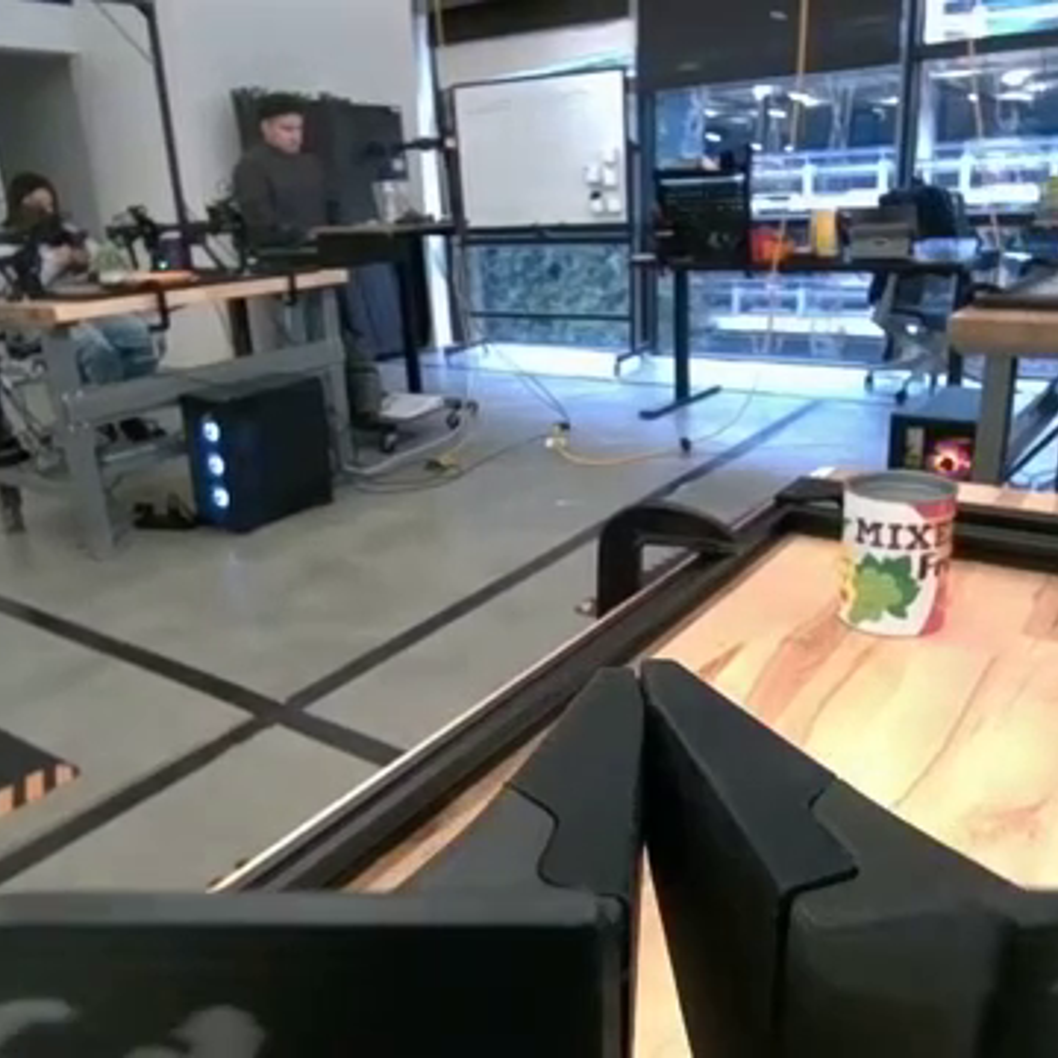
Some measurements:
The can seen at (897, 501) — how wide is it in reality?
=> Best guess: 5.7 centimeters.
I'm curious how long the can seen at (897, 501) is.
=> Maybe 10.3 centimeters.
